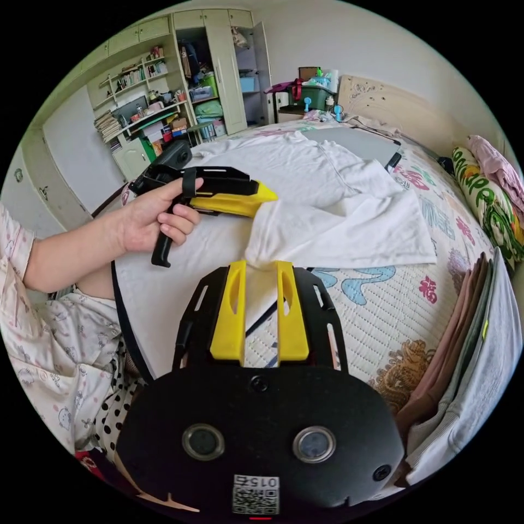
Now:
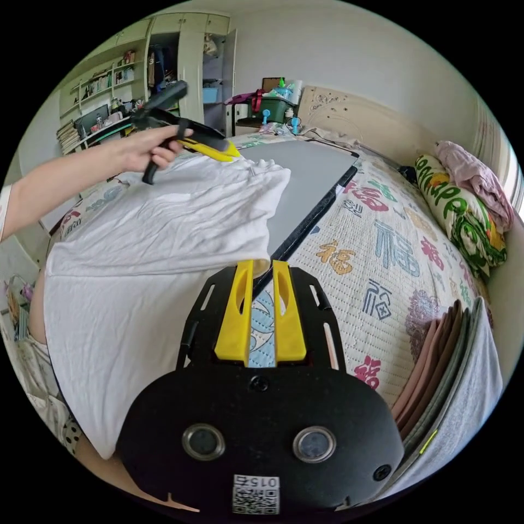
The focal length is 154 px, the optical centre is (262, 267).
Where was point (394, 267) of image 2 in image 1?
[436, 228]
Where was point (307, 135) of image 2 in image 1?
[350, 122]
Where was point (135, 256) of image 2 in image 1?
hidden
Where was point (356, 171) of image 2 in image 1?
[400, 157]
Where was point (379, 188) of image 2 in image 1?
[420, 172]
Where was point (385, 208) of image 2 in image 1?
[426, 188]
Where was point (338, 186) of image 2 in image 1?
[389, 166]
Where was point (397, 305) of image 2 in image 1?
[440, 252]
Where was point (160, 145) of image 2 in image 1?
moved
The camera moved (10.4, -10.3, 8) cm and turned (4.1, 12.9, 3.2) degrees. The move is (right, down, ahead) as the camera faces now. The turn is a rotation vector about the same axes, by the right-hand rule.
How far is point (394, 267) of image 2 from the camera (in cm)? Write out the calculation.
Match in image 1: (436, 228)
Lens distortion: too large to triangulate
Depth by eye ≈ 25.0 cm
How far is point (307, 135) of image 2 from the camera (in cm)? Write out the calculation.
Match in image 1: (350, 122)
Lens distortion: too large to triangulate
Depth by eye ≈ 115.1 cm
